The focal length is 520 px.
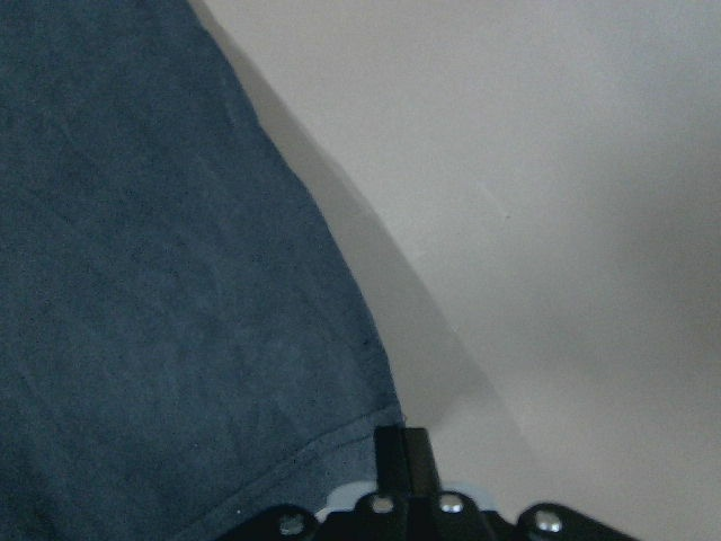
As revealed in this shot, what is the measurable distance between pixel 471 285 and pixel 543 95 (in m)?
0.083

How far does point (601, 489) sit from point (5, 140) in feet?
0.903

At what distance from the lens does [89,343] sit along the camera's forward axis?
0.204 metres

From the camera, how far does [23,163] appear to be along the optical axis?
0.210 m

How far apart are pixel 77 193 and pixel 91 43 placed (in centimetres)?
6.2

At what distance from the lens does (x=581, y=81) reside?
211mm

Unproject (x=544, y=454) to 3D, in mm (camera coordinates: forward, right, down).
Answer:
(204, 72, 73)

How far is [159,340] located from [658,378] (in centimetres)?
19.6

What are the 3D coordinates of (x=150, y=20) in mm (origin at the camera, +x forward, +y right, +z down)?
(214, -87, -102)

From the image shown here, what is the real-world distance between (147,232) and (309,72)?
0.305 ft

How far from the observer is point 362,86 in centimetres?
21.5

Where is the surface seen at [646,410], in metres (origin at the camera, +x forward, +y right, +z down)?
(0.203, 0.111, 0.056)

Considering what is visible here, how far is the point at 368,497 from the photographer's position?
108 millimetres

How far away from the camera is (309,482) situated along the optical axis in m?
0.193

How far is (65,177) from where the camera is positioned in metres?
0.210

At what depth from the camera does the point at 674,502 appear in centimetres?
20.0

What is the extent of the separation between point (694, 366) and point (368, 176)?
148mm

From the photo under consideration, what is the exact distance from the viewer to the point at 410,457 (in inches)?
5.07
